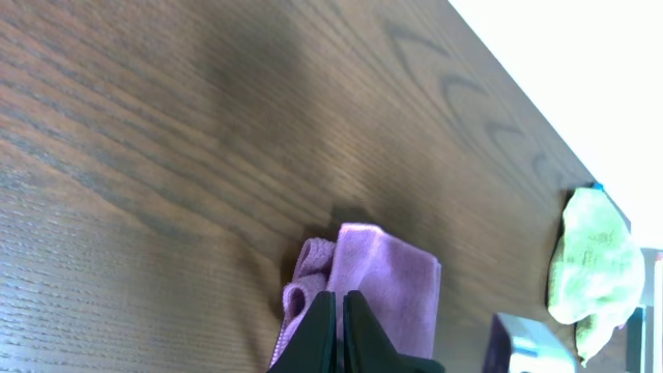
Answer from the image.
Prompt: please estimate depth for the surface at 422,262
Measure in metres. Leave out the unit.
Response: 0.287

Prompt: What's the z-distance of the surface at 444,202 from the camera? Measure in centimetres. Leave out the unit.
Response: 37.3

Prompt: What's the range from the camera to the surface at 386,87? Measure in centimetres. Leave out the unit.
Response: 32.5

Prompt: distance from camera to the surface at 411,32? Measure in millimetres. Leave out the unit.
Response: 352

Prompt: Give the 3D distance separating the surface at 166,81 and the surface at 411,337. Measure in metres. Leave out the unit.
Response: 0.258

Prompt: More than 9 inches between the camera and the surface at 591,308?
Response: Yes.

